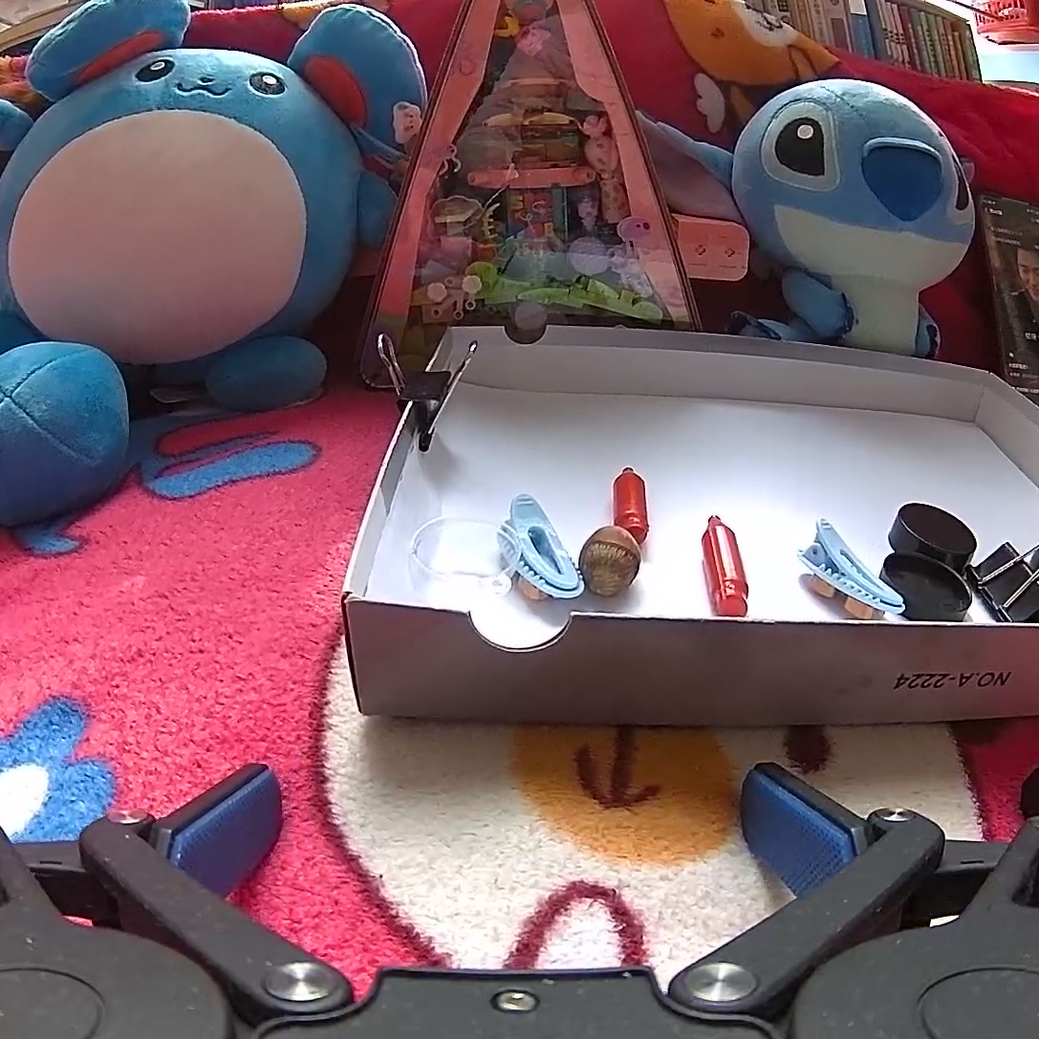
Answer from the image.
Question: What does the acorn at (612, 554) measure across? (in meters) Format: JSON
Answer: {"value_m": 0.019}

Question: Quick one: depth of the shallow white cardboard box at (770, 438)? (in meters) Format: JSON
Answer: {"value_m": 0.297}

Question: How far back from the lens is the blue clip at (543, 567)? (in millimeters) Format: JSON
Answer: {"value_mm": 197}

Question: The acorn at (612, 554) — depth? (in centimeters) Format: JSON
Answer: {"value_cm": 19.5}

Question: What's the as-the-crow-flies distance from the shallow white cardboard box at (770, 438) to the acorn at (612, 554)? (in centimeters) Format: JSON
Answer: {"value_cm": 14.7}

